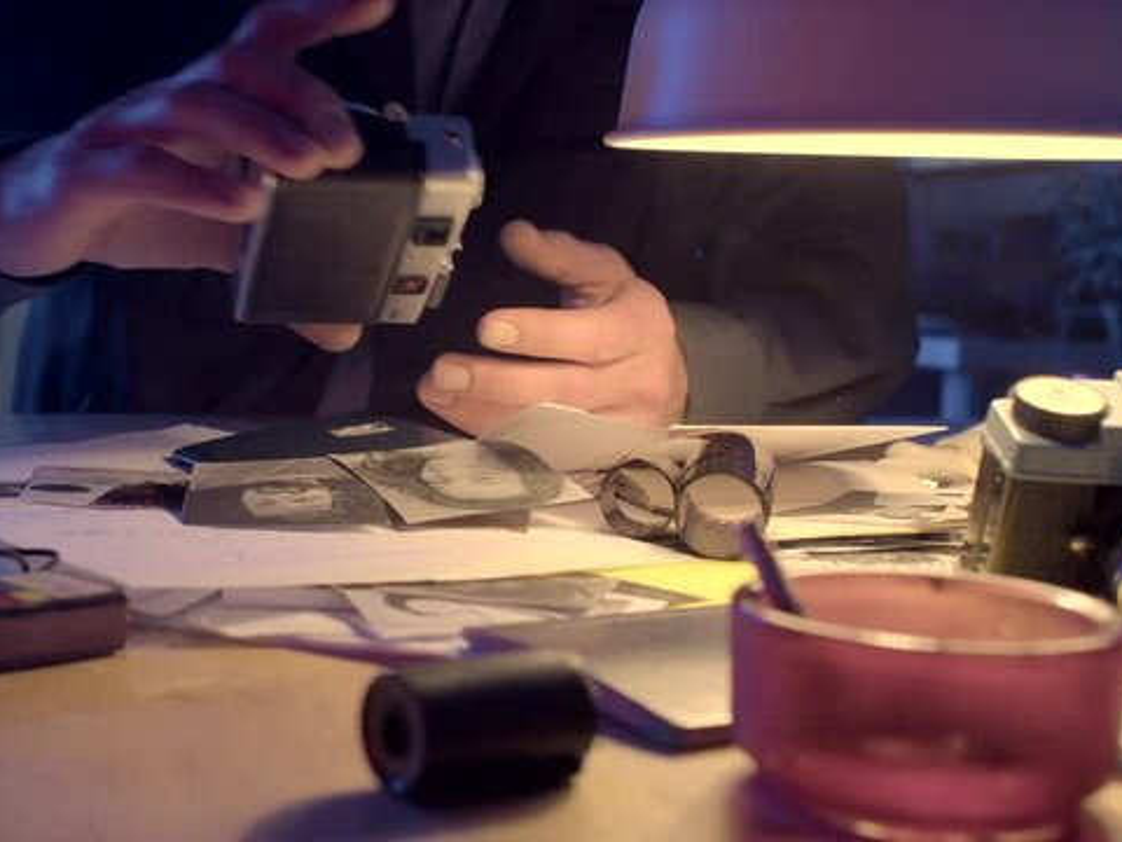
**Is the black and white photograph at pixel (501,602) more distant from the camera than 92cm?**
No

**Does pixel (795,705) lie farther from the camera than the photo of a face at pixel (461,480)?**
No

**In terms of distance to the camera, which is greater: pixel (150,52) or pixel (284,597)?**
I'd go with pixel (150,52).

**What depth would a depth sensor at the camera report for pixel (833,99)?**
It's about 70.0cm away.

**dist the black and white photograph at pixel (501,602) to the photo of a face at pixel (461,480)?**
Roughly 12.5cm in a straight line.

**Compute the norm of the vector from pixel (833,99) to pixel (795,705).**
Looks like 19.1cm.

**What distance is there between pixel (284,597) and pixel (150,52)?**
approx 56.5cm

